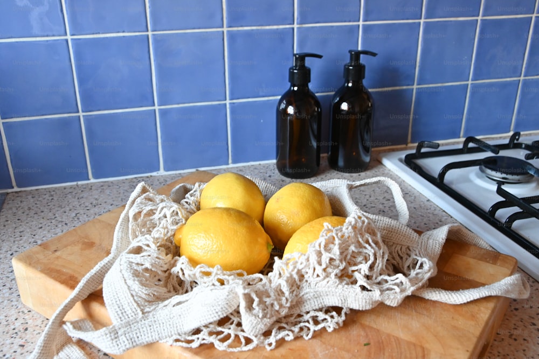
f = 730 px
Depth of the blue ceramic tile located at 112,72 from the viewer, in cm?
103.6 centimeters
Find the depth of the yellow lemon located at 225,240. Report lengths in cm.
77.2 centimeters
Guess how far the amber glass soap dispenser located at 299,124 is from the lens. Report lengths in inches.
41.4 inches
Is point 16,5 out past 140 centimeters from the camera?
No
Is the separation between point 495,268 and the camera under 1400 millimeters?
Yes
